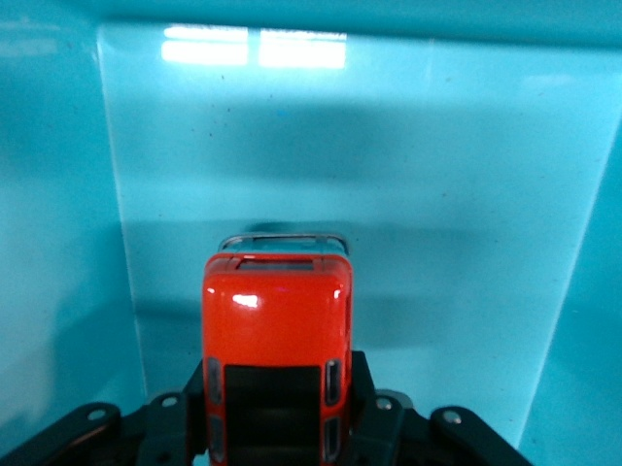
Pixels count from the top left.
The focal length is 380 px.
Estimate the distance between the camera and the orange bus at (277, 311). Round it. Around 11 centimeters
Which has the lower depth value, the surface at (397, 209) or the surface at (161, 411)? The surface at (161, 411)
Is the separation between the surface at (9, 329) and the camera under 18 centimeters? Yes
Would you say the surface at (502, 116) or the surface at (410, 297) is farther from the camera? The surface at (410, 297)
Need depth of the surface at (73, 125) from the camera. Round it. Around 13 centimeters
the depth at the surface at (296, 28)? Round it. Around 14 centimeters
